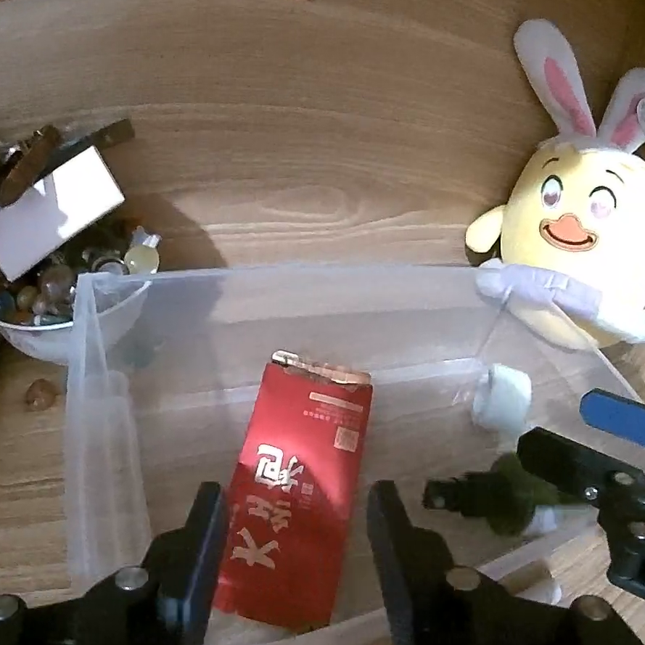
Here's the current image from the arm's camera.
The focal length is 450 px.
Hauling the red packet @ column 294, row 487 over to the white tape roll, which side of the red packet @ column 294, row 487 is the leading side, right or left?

right

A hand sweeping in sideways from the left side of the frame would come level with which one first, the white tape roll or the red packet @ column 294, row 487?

the red packet

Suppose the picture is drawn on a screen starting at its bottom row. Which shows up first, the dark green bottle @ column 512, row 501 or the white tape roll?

the dark green bottle

